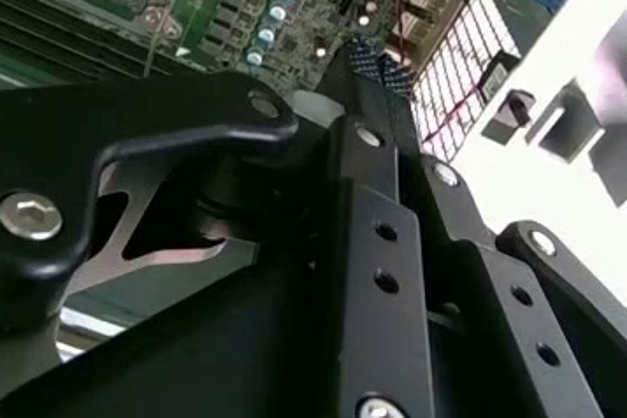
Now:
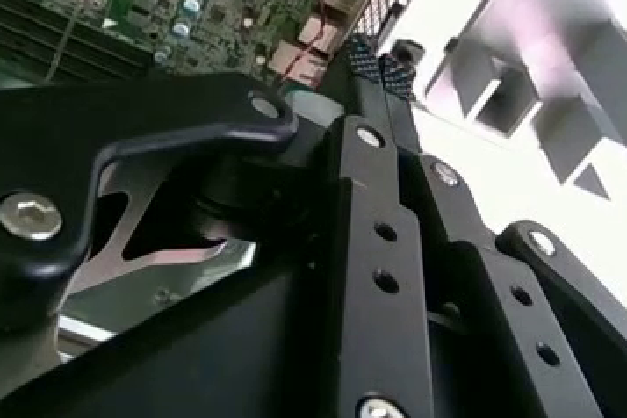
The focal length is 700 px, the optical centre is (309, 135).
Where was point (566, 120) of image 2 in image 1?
[622, 144]
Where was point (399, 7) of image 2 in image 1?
[506, 56]
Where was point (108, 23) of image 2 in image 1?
[181, 52]
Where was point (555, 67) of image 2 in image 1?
[612, 94]
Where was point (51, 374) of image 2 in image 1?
on the gripper
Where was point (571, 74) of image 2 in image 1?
out of view
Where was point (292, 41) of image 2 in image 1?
hidden
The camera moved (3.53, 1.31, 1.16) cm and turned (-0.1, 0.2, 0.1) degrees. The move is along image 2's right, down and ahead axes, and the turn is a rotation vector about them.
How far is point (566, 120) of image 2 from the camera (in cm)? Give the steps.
In image 1: (622, 144)
Lens distortion: small
With the camera's turn undone = (622, 144) rotated by (0.1, -0.2, -0.1) degrees = (619, 142)
Shift in x = 619 - 566 = 53 px
Pixels from centre = 619 - 309 = 310 px
Depth = (focal length · move right - pixels from centre · move ahead) / shift = (700 · 3.53 - 310 · 1.16) / 53 = (2471 - 359.6) / 53 = 2111.4 / 53 = 39.8 cm
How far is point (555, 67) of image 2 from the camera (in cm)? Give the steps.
In image 1: (612, 94)
Lens distortion: small
With the camera's turn undone = (612, 94) rotated by (0.1, -0.2, -0.1) degrees = (609, 92)
Shift in x = 609 - 555 = 54 px
Pixels from centre = 609 - 309 = 300 px
Depth = (focal length · move right - pixels from centre · move ahead) / shift = (700 · 3.53 - 300 · 1.16) / 54 = (2471 - 348) / 54 = 2123 / 54 = 39.3 cm
